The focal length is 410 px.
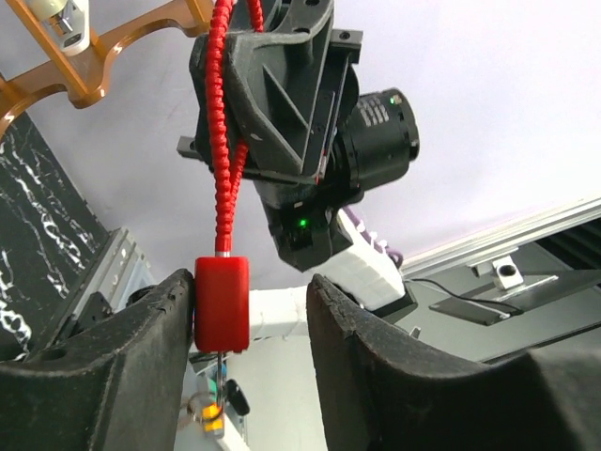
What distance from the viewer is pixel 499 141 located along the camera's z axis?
0.750 m

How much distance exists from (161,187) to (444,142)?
19.63 inches

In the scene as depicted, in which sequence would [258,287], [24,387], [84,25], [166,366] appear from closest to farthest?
[24,387]
[166,366]
[84,25]
[258,287]

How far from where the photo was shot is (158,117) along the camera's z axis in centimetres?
62.8

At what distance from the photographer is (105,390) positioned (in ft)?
0.191

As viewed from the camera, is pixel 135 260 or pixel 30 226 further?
pixel 135 260

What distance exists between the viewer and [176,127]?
2.101 feet

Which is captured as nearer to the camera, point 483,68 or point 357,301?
point 357,301

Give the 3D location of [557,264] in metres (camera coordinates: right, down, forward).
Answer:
(2.055, 0.316, 3.491)

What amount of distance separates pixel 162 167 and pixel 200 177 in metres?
0.065

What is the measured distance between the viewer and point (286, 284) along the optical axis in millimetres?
839

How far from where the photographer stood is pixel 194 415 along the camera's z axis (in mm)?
712

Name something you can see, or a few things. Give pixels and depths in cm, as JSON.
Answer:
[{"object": "key", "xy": [222, 305], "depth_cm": 13.0}]

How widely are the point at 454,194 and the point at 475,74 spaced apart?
0.213 meters

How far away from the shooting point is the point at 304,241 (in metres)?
0.329

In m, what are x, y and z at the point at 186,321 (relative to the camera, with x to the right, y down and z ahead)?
(-0.036, 0.030, 0.124)

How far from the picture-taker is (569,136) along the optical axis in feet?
2.526

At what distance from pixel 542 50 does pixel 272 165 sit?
67.1cm
